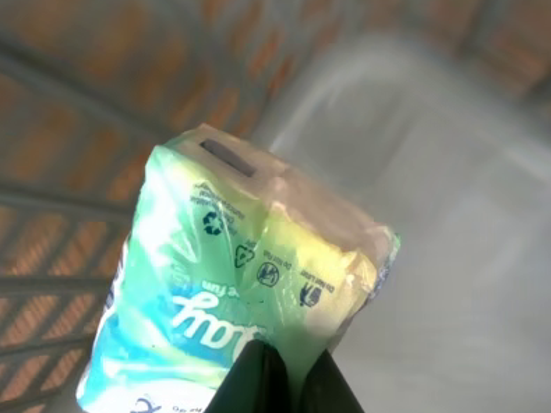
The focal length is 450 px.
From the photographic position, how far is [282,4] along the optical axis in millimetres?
188

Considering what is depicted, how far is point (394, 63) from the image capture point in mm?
232

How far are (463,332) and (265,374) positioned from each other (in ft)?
0.55

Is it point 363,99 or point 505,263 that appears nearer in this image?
point 505,263

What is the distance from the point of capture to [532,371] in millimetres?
205

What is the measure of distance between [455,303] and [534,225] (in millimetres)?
52

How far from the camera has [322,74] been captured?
0.775ft

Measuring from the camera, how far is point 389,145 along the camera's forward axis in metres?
0.23

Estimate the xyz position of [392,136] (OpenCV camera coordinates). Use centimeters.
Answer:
(6.0, -3.6, 23.1)

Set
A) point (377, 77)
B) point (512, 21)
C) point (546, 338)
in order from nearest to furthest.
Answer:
point (512, 21)
point (546, 338)
point (377, 77)

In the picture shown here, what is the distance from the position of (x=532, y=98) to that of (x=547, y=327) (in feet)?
0.35

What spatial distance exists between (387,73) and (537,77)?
0.07m

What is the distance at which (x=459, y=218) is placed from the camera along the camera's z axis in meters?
0.22

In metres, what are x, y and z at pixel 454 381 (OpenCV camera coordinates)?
(0.085, 0.083, 0.212)

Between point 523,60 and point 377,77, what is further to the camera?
point 377,77

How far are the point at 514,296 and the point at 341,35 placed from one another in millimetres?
151

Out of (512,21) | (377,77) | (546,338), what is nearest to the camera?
(512,21)

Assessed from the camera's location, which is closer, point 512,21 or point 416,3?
point 512,21

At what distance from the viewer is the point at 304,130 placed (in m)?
0.24

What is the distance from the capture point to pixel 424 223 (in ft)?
0.73

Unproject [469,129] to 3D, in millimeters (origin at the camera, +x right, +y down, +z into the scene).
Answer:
(96, -38, 221)

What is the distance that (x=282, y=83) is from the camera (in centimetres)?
22.9

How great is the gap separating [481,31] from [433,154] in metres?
0.06
